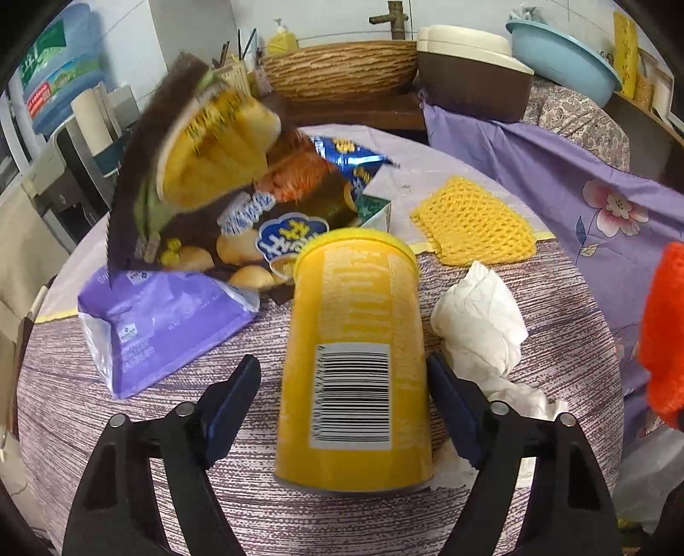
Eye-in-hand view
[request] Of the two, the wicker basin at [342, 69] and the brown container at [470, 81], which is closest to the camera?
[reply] brown container
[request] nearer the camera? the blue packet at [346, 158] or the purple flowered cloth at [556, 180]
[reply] blue packet
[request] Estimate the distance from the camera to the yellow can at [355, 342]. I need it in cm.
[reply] 8.8
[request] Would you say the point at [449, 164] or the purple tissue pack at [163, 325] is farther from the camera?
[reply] point at [449, 164]
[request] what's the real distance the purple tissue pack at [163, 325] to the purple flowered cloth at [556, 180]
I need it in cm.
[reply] 63.1
